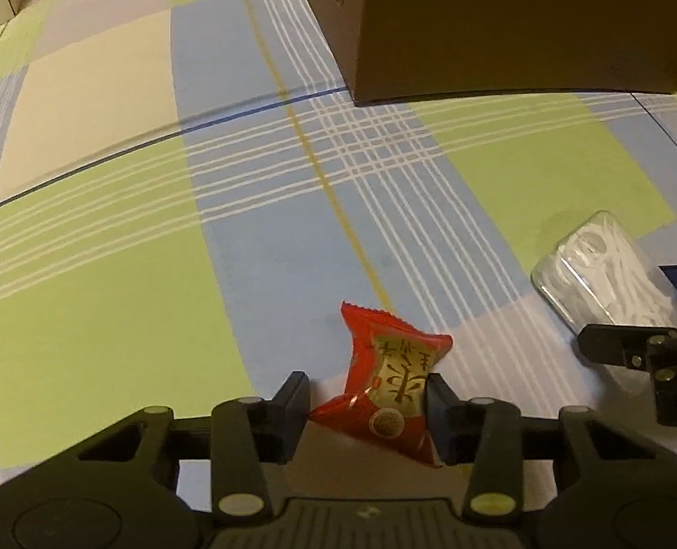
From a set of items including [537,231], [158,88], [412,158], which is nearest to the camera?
[537,231]

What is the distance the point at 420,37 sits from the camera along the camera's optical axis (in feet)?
0.715

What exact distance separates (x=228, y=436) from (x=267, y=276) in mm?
126

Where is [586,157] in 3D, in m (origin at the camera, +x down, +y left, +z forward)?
(-0.082, -0.169, 0.253)

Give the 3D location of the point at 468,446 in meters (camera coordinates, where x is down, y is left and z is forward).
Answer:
(0.043, -0.032, 0.098)

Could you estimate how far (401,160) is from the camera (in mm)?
242

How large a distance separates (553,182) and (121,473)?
0.866 feet

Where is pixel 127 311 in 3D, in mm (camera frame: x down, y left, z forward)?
(18, 105, 195)

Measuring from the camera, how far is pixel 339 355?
18.9 cm

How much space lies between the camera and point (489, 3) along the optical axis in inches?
7.90

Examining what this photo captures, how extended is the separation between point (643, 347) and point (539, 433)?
91 mm

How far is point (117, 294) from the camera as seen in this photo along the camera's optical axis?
0.651 feet

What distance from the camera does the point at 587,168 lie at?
0.813ft

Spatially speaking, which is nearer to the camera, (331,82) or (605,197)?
(605,197)

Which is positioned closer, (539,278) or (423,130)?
(539,278)

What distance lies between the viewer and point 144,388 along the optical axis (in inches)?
7.01

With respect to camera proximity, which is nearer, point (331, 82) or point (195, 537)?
point (195, 537)

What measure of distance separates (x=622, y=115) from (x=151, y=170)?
352mm

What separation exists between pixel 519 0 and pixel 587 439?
24.0 centimetres

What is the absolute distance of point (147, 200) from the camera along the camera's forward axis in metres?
0.225

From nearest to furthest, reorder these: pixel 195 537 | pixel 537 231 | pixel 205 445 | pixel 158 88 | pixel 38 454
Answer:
pixel 195 537
pixel 205 445
pixel 38 454
pixel 537 231
pixel 158 88

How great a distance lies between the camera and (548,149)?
253 millimetres

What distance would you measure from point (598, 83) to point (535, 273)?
0.683 ft
